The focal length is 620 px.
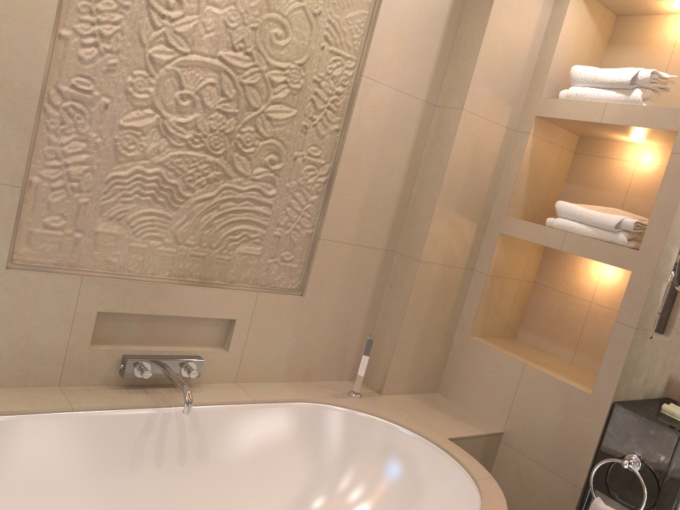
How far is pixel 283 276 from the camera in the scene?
238cm

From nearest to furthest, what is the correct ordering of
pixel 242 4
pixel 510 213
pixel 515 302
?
1. pixel 242 4
2. pixel 510 213
3. pixel 515 302

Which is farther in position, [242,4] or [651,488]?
[651,488]

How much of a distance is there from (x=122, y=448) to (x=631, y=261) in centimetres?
187

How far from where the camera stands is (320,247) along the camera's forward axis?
7.95 feet

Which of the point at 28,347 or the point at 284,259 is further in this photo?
the point at 284,259

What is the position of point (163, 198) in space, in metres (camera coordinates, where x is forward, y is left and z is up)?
(2.01, 0.57, 0.18)

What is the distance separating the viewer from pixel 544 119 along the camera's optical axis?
2696 millimetres

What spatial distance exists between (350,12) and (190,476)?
1712 millimetres

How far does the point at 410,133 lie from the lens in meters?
2.56

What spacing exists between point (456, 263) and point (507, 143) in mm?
574

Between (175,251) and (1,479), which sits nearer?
(1,479)

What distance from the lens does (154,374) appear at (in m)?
2.08

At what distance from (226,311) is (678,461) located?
1.61 meters

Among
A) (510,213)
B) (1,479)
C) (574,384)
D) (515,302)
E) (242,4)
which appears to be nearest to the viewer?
(1,479)

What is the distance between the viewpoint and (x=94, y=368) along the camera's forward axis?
6.52 feet

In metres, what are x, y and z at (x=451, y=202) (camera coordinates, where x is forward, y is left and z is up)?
(2.60, -0.47, 0.22)

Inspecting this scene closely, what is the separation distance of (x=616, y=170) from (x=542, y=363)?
0.92 metres

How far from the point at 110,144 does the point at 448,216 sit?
4.53 ft

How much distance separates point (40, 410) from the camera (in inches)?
69.3

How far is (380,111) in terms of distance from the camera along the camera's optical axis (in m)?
2.43

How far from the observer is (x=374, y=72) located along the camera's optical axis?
2361 mm

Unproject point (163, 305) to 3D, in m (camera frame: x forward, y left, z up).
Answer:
(2.08, 0.59, -0.17)
